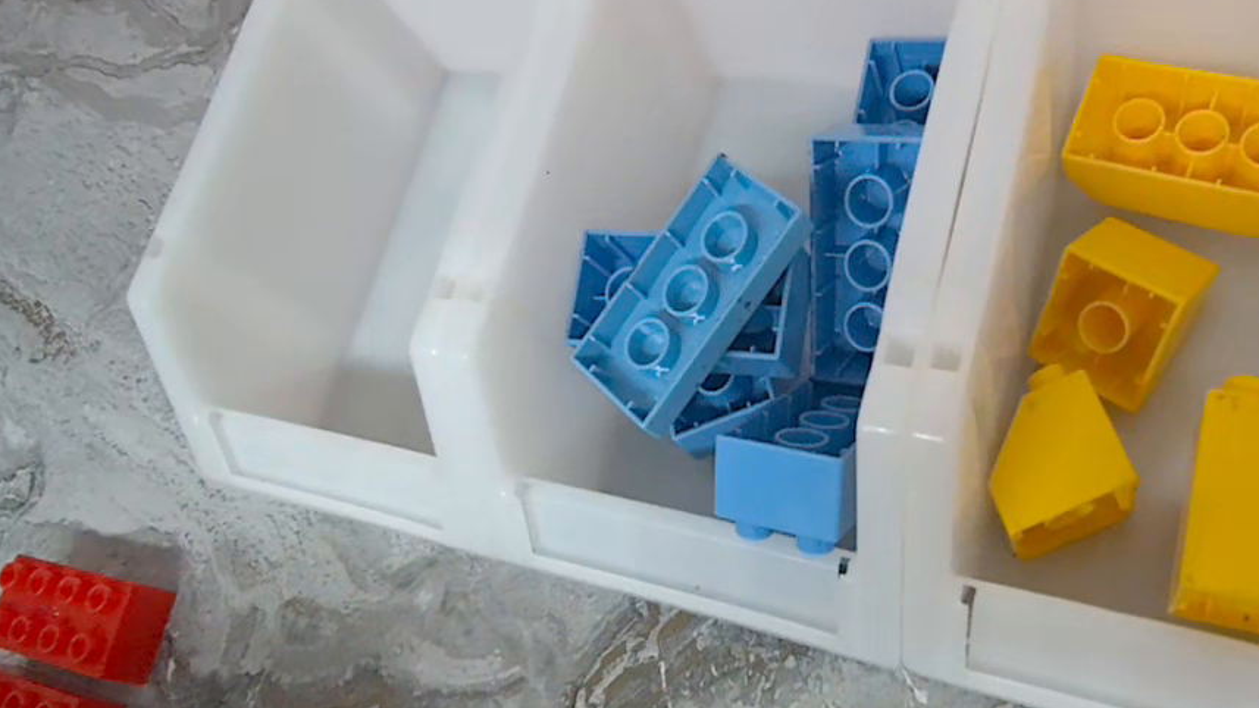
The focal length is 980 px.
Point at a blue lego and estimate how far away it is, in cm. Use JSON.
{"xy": [679, 309], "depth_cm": 25.2}
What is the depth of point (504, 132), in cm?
26.4
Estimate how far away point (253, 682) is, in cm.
33.5
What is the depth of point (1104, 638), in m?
0.209
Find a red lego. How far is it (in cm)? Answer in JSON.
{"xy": [81, 620], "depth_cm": 34.6}
